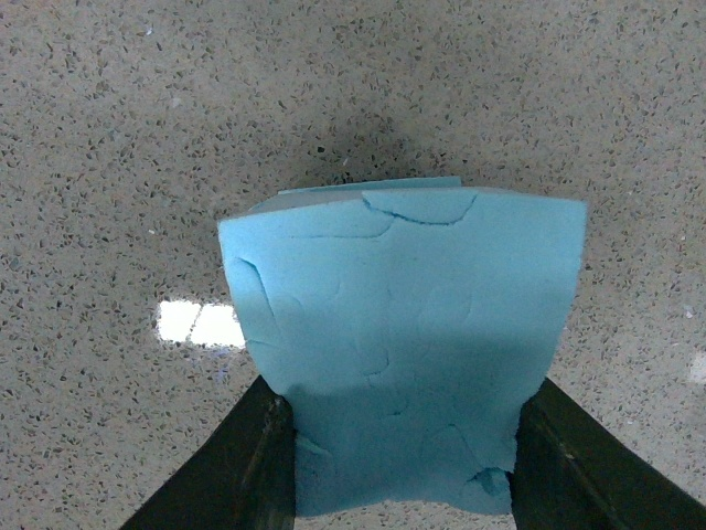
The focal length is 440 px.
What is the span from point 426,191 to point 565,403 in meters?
0.044

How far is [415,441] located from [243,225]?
0.162 feet

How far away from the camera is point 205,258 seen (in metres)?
0.195

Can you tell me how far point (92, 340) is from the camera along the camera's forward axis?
0.635 feet

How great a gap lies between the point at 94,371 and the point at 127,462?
0.150 feet

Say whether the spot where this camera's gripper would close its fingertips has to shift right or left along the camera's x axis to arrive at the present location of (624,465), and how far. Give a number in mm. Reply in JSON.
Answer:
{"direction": "right", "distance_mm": 30}

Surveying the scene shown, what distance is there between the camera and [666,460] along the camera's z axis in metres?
0.237

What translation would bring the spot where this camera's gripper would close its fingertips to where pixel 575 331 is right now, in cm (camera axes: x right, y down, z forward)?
(10.2, 1.2, 11.9)

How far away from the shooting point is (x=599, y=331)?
22.3 cm

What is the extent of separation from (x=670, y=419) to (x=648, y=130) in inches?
5.96

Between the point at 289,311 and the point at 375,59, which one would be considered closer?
the point at 289,311

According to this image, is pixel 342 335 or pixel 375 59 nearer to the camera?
pixel 342 335

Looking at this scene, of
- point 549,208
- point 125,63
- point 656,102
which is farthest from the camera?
point 656,102

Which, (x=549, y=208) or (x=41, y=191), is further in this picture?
(x=41, y=191)

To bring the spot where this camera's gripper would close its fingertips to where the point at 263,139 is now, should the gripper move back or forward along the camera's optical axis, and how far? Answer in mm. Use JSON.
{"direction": "forward", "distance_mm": 89}

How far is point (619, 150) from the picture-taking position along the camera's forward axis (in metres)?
0.212

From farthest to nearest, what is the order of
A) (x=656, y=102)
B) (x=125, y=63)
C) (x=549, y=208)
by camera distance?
(x=656, y=102) > (x=125, y=63) > (x=549, y=208)

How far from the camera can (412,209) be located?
7.2 centimetres

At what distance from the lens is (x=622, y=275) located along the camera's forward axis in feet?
0.724

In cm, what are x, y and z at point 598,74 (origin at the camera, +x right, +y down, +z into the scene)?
(11.6, -9.3, 20.5)

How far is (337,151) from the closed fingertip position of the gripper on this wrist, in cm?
11.9

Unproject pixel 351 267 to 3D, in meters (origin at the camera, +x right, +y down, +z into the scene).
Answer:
(0.000, -0.001, 0.073)

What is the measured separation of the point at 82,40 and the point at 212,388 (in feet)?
0.513

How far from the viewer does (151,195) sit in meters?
0.188

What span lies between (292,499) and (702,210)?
245 millimetres

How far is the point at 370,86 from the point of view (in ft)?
0.634

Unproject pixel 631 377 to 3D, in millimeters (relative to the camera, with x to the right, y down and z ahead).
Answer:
(146, 55, 228)
